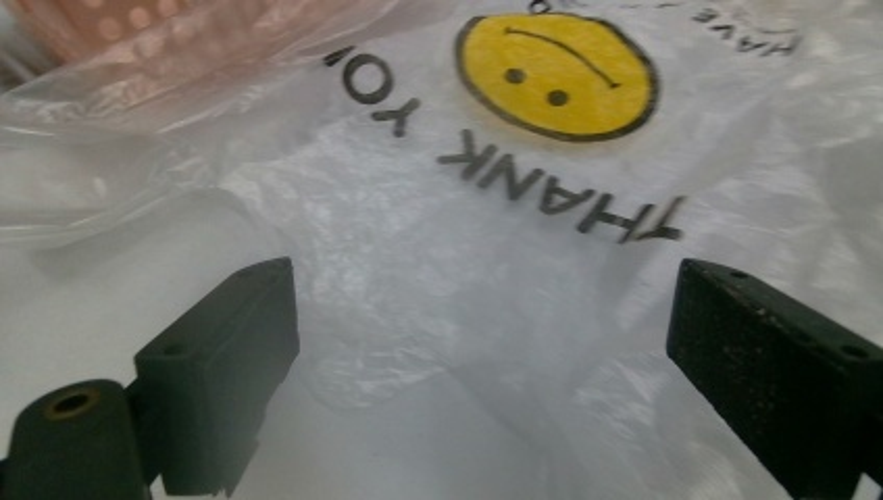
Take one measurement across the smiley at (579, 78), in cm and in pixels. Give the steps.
Actual span ~ 10.8 cm
Opposite edges: (461, 78), (657, 78)
Span in the image = 657 - 461 = 196 px
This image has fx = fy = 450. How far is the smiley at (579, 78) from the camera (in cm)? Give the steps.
Depth = focal length * actual span / span in the image = 450 * 10.8 / 196 = 24.8 cm
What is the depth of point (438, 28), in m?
0.285
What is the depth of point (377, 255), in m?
0.198
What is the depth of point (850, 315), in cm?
17.2
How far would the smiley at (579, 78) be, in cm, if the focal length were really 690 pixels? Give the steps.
Depth = focal length * actual span / span in the image = 690 * 10.8 / 196 = 38.0 cm
